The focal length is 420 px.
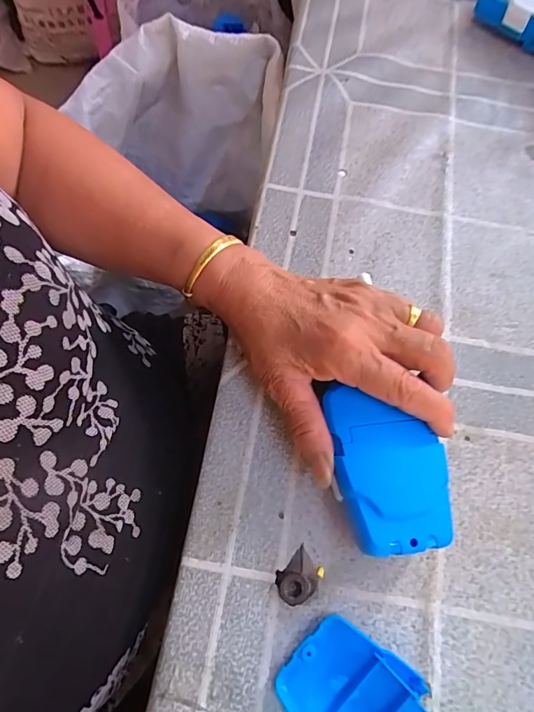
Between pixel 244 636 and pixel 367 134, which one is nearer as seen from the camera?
pixel 244 636

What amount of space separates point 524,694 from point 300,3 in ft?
1.77

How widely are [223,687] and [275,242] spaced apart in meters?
0.27

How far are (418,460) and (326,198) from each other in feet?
0.68

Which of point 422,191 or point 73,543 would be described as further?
point 422,191

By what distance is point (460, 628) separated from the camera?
22.2cm

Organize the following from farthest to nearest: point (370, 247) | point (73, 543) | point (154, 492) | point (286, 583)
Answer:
1. point (370, 247)
2. point (154, 492)
3. point (286, 583)
4. point (73, 543)

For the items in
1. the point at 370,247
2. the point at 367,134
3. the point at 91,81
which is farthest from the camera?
the point at 91,81

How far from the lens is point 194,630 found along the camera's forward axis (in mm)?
220

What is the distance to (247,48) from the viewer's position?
1.388 ft

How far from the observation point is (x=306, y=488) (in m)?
0.25

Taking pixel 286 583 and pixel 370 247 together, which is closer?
pixel 286 583

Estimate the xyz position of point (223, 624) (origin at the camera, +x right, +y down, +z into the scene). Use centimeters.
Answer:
(-2.3, 14.2, 22.0)

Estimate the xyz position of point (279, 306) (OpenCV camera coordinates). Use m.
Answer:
(0.008, -0.028, 0.238)

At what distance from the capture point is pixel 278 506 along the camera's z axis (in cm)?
24.4

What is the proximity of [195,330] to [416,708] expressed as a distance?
0.32 metres

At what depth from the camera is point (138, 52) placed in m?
0.45

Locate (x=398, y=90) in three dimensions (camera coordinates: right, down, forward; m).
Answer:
(0.109, -0.219, 0.355)

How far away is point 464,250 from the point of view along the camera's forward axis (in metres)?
0.31

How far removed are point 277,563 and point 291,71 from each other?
387mm

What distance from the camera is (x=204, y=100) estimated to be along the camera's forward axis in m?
0.48

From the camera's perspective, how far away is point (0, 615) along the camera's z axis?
0.510 ft

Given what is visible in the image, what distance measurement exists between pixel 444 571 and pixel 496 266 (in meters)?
0.21
